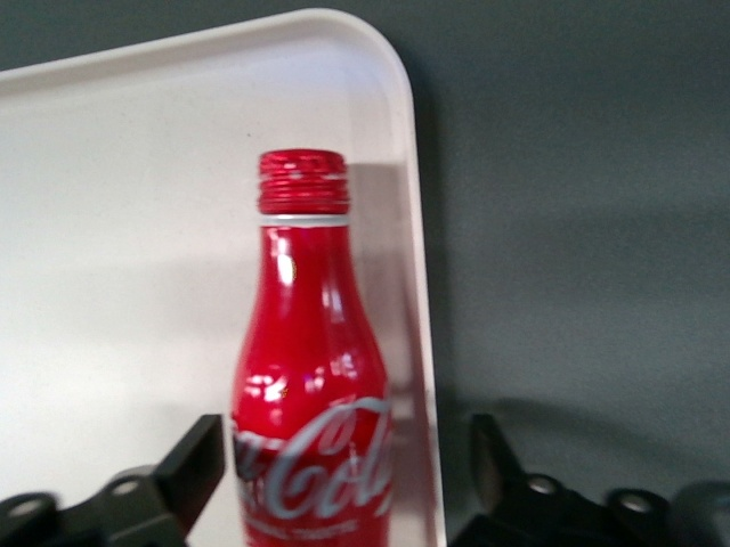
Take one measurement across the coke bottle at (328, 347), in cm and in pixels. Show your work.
Physical size ~ 4.3 cm
Edges: (242, 349), (378, 347)
Size in the image = sqrt((378 - 242)**2 + (349 - 347)**2) = 136 px
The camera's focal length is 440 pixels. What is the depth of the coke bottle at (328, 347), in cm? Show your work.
Depth = focal length * physical size / size in the image = 440 * 4.3 / 136 = 13.9 cm
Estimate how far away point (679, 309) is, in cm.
15.3
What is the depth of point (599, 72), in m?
0.15
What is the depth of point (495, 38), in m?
0.16
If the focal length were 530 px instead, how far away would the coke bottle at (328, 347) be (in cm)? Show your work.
Depth = focal length * physical size / size in the image = 530 * 4.3 / 136 = 16.8 cm
